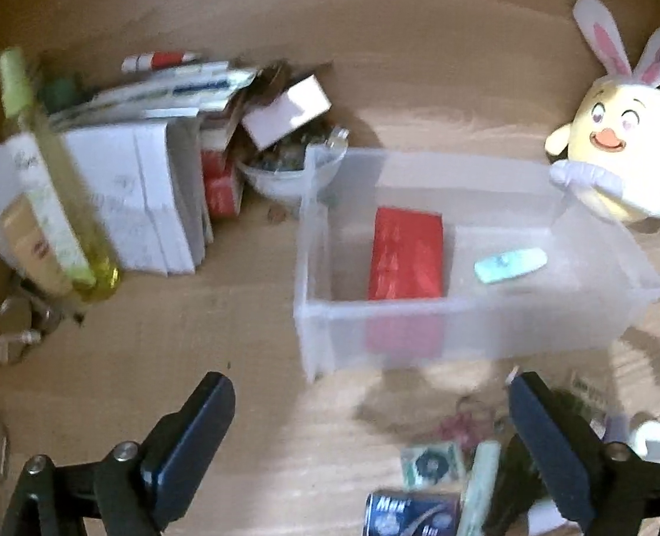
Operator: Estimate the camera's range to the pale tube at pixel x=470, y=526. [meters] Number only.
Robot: 0.143
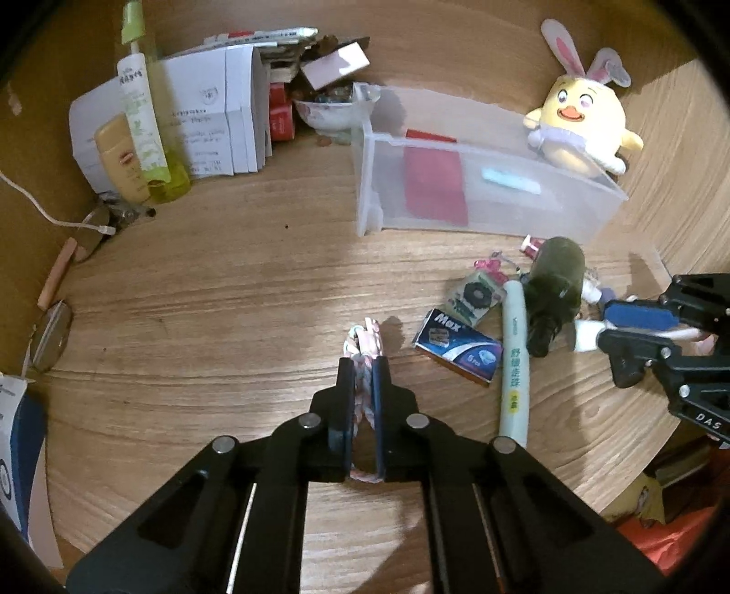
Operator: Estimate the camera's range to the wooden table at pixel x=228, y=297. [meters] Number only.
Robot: 0.162
